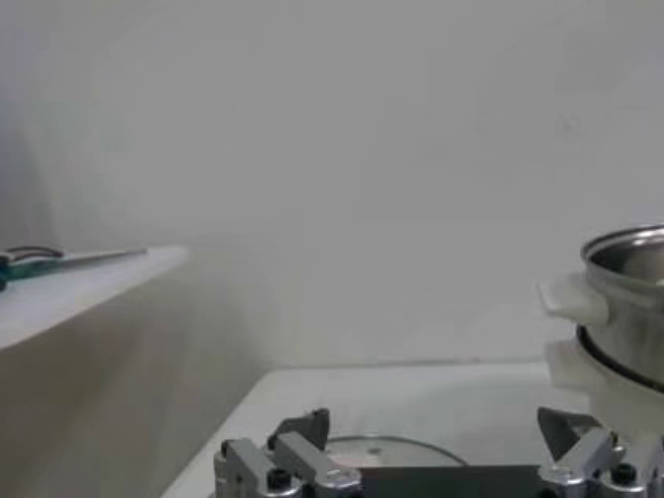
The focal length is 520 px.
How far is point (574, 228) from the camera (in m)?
0.71
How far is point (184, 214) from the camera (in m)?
0.75
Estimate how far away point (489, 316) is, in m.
0.75
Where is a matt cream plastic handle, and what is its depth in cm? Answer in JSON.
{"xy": [573, 302], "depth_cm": 39.3}
